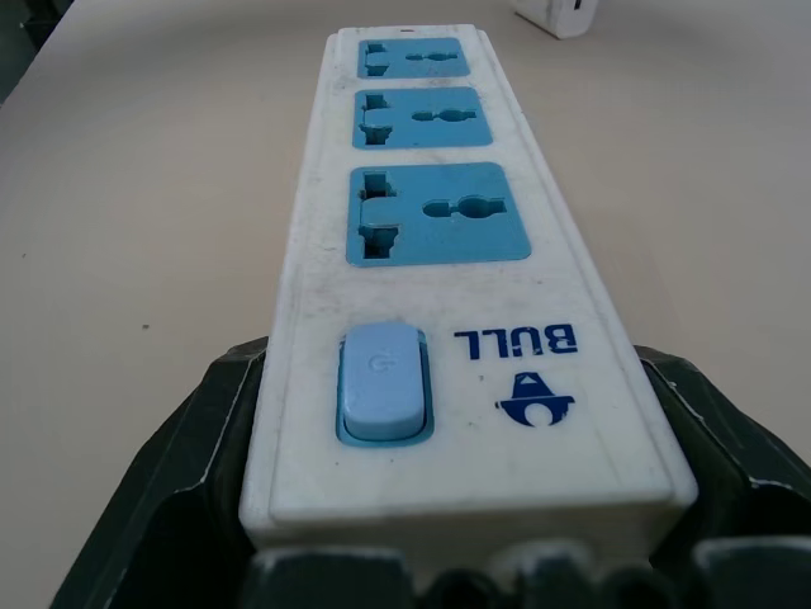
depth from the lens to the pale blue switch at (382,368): Roughly 6.6 centimeters.
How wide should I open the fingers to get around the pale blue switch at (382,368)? I'd estimate 1.1 centimeters.
